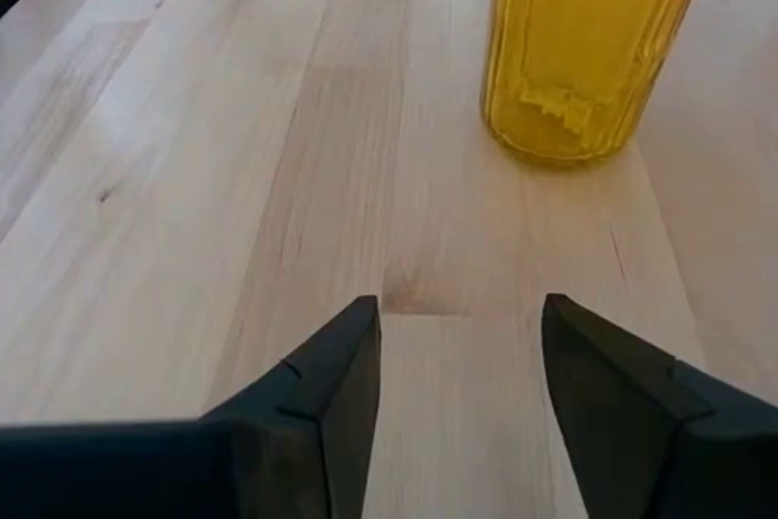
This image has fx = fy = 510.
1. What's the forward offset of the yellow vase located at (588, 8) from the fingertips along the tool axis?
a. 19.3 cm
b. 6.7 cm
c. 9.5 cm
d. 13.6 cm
b.
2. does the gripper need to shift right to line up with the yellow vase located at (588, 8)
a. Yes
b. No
a.
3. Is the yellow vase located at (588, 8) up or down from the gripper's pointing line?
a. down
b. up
b.
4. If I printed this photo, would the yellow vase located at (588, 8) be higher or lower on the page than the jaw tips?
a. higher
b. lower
a.
